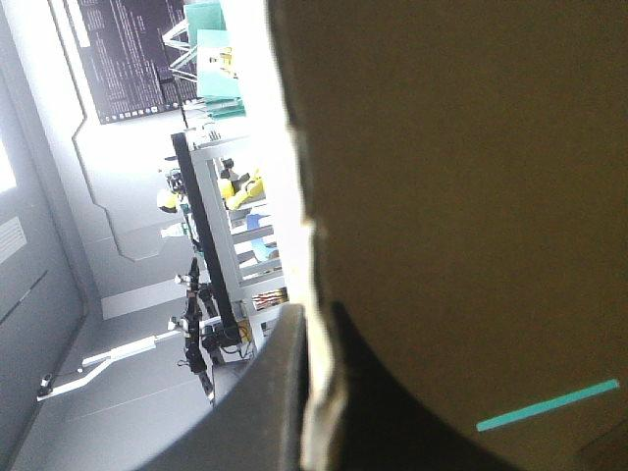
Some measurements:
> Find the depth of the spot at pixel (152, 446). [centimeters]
Roughly 316 centimeters
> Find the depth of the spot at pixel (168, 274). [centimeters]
Roughly 491 centimeters
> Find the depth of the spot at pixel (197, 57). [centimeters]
Roughly 275 centimeters
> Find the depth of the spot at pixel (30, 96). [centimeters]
Roughly 427 centimeters
